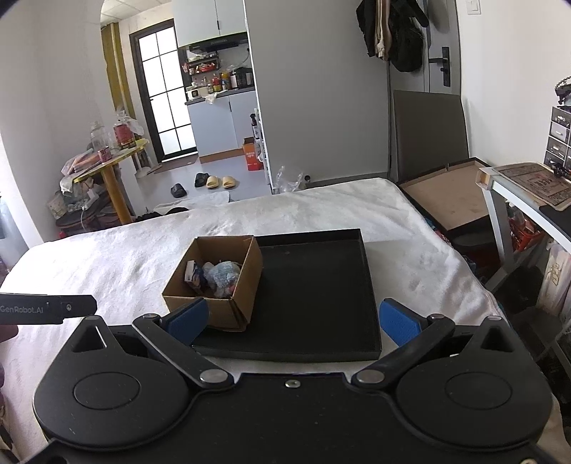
**If I'm looking through this camera, how far away is the plush toy at (223, 275)?**
48.0 centimetres.

**If I'm looking through this camera, how far away is the white shelf at (517, 192)?**
35.2 centimetres.

**If I'm looking through this camera, how far away is the tray at (321, 296)?**
50.6 centimetres.

**If I'm looking through this camera, how far away is pixel (109, 61)?**
204.9 centimetres.

**If I'm looking through this camera, how far away is pixel (436, 90)?**
101.5 centimetres.

**If I'm looking through this camera, how far away is pixel (324, 164)?**
174.8 centimetres.

**Order pixel (340, 12) and pixel (117, 403) by distance to the camera: which is closest?**
Pixel (117, 403).

**How much distance separates the camera from pixel (359, 285)?**
51.2 centimetres.

